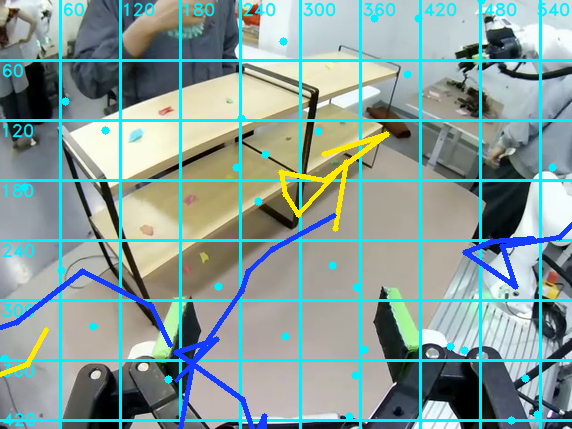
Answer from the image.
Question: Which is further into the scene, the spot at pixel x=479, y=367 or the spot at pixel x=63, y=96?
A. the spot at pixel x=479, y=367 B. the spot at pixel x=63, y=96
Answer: B

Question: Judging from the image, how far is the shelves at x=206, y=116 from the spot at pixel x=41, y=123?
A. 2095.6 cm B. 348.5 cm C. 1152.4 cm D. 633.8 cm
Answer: B

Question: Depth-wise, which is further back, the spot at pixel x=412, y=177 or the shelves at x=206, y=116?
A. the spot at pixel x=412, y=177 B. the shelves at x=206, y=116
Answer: A

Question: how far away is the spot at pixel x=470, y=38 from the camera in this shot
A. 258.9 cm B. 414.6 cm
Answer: A

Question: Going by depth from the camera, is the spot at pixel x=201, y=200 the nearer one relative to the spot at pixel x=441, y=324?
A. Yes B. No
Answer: A

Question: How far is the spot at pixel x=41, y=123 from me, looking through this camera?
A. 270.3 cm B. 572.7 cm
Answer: A

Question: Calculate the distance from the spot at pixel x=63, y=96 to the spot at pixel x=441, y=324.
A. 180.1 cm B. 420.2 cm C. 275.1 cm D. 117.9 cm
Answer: B

